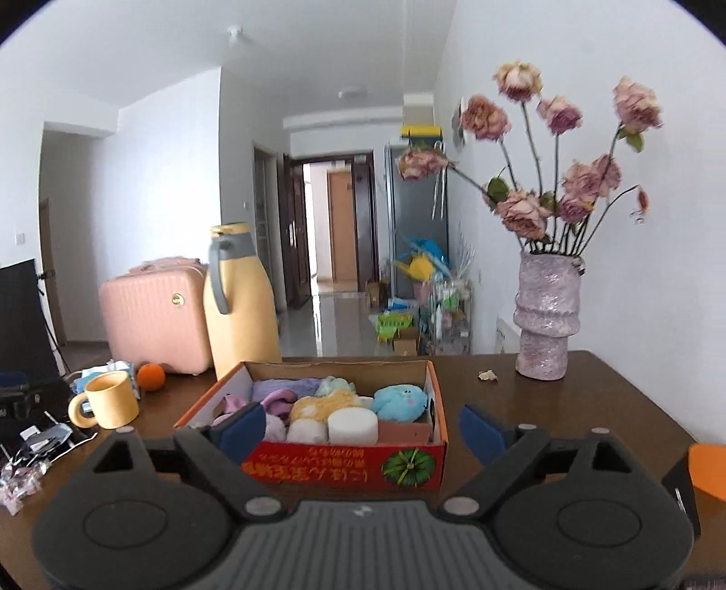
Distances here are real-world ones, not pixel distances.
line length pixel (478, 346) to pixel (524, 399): 152.0 centimeters
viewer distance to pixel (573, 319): 54.0 centimeters
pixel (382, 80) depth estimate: 298.2 centimeters
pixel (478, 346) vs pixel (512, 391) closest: pixel (512, 391)
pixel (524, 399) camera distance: 53.1 centimeters
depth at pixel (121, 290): 61.6 centimeters
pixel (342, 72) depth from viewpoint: 276.7 centimeters
